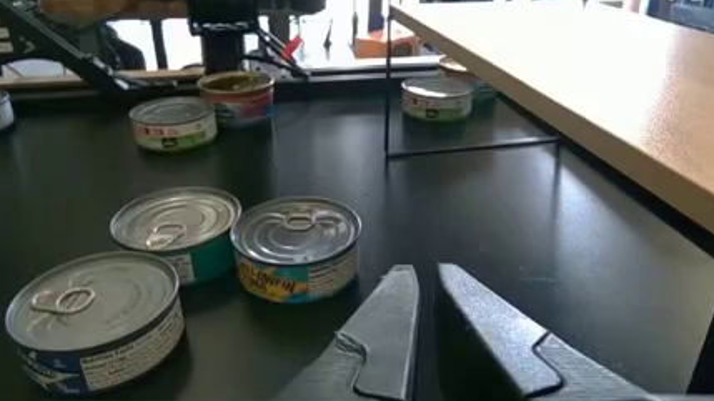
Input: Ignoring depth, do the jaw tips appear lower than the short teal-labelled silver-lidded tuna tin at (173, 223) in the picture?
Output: yes
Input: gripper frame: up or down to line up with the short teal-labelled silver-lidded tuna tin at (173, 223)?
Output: down
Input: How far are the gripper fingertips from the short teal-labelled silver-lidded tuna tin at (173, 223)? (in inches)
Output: 11.4
